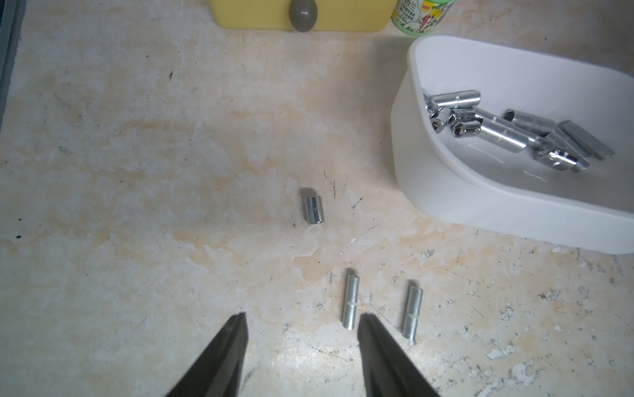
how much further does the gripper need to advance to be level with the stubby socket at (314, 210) About 12.9 centimetres.
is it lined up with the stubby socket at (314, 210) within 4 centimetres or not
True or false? true
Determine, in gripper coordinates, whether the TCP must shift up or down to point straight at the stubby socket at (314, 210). Down.
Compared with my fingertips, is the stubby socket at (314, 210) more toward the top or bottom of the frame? Top.
